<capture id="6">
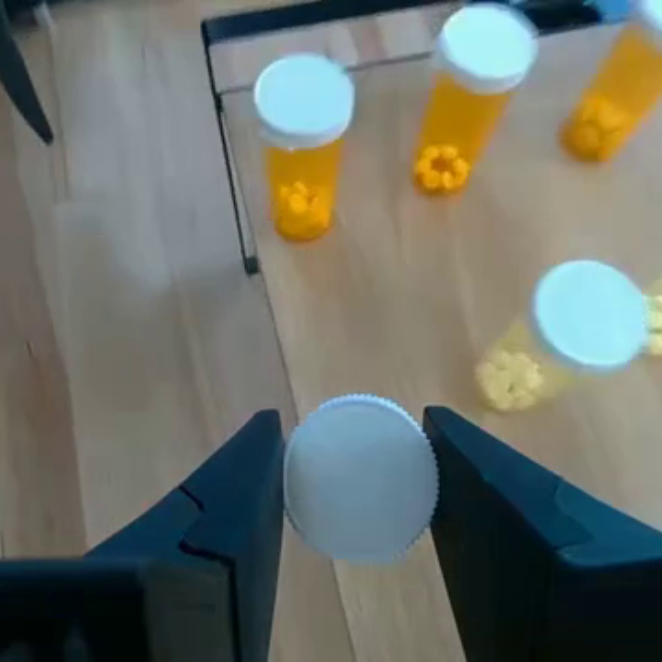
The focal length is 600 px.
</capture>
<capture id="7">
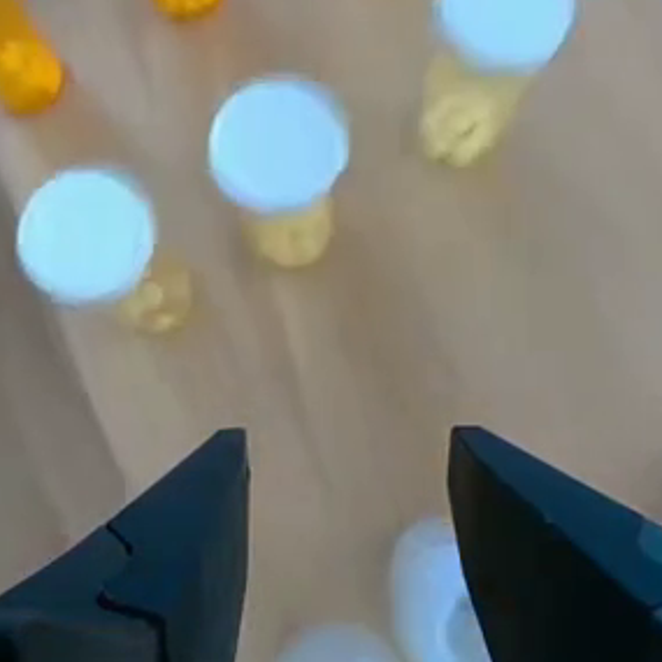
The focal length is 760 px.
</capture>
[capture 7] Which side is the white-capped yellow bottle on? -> right
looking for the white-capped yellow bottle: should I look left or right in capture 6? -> right
